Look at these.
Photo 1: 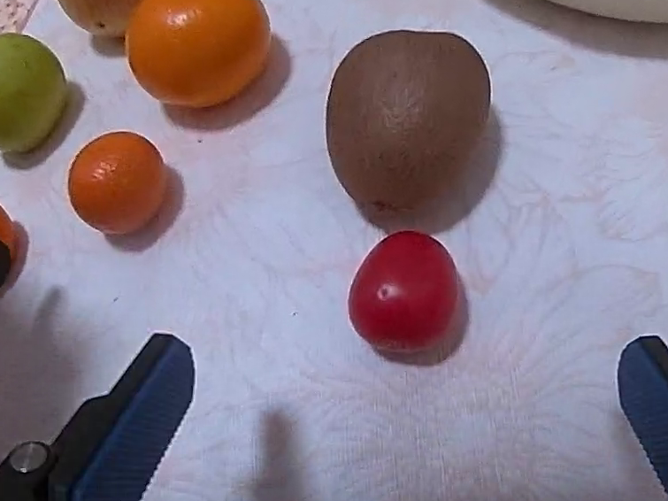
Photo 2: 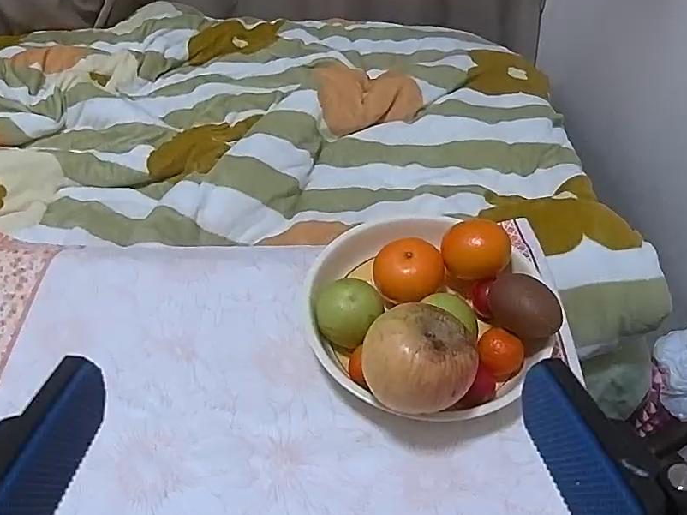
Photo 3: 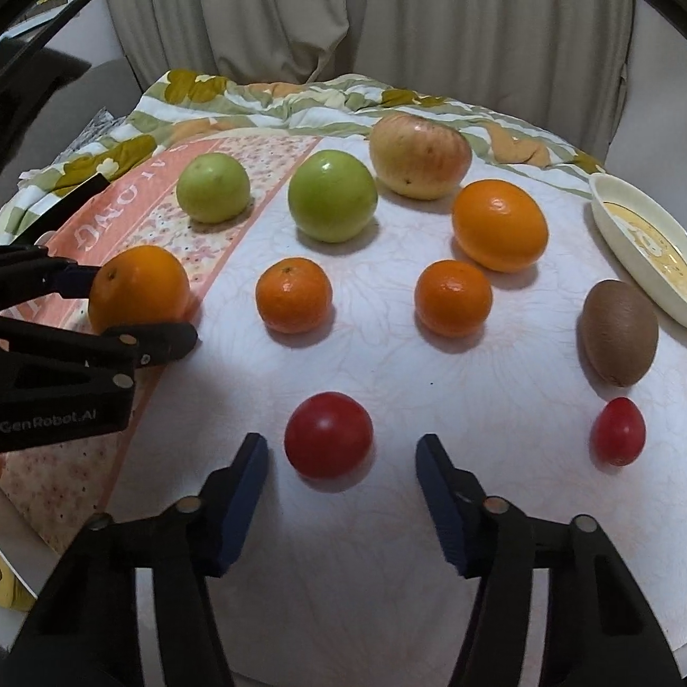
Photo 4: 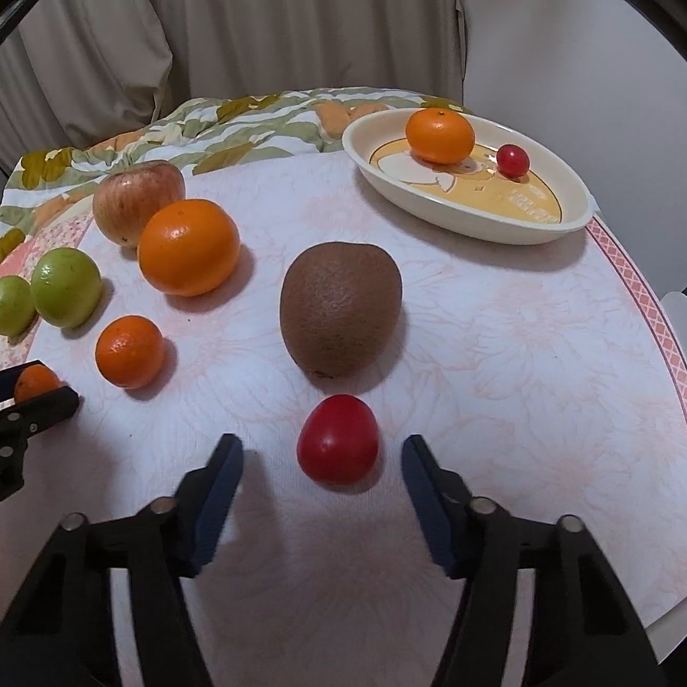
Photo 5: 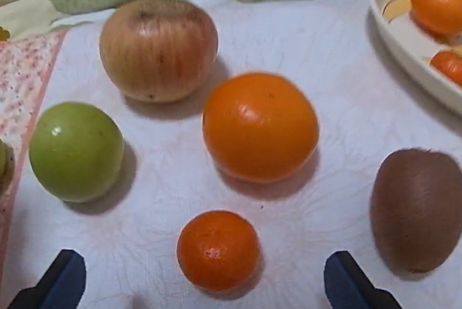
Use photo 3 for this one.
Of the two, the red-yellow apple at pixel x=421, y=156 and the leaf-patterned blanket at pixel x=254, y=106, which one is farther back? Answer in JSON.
{"value": "leaf-patterned blanket"}
